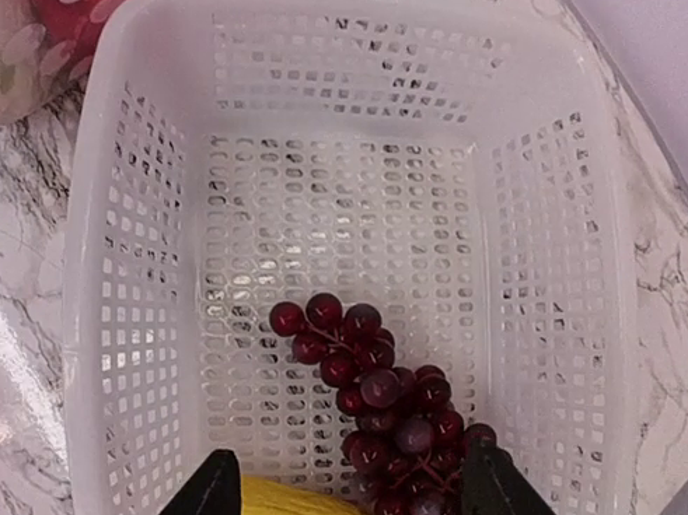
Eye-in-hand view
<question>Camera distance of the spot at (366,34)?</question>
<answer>about 23.0 cm</answer>
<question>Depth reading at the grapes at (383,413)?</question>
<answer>about 24.8 cm</answer>
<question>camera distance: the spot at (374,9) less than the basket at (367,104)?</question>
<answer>yes</answer>
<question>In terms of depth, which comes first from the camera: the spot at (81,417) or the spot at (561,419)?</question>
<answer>the spot at (81,417)</answer>
